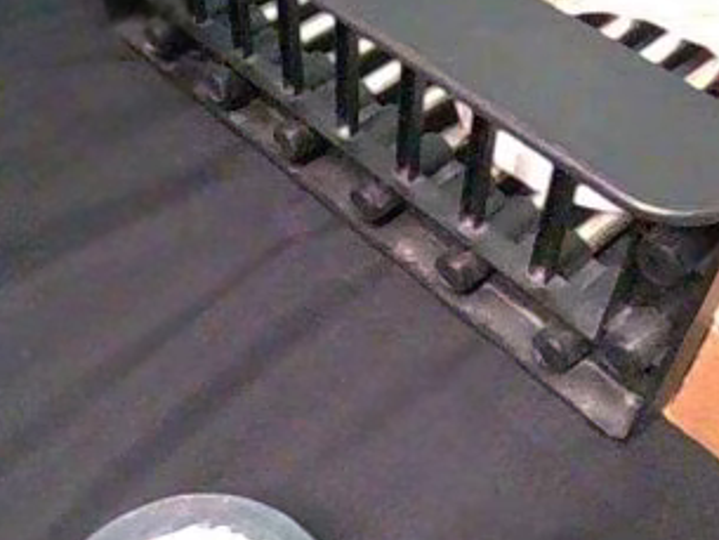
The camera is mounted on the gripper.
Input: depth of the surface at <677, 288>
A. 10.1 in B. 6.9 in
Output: B
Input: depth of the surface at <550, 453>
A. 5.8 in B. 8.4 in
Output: B
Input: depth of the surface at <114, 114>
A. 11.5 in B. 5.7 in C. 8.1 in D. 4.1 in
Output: A
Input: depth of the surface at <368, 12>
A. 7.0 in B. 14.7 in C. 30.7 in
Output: A
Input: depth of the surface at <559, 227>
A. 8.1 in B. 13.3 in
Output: A
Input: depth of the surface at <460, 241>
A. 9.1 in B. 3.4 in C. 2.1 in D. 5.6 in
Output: A
